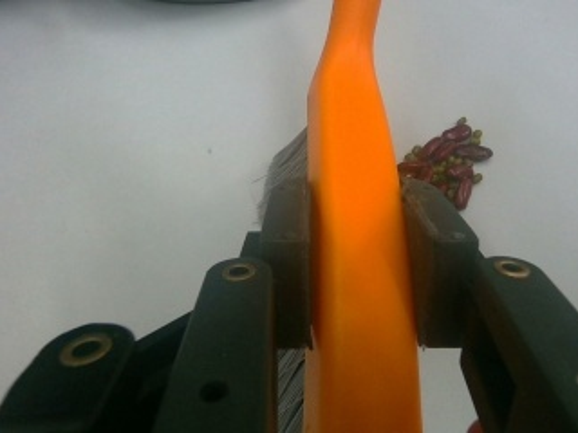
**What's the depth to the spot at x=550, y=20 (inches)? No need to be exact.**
around 9 in

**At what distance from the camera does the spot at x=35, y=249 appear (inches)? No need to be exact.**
around 7 in

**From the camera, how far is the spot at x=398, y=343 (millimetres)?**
around 79 mm

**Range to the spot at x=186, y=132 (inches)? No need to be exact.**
around 8 in

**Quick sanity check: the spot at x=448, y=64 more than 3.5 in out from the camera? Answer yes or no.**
yes

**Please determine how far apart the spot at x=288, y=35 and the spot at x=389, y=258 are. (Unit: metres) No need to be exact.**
around 0.19 m

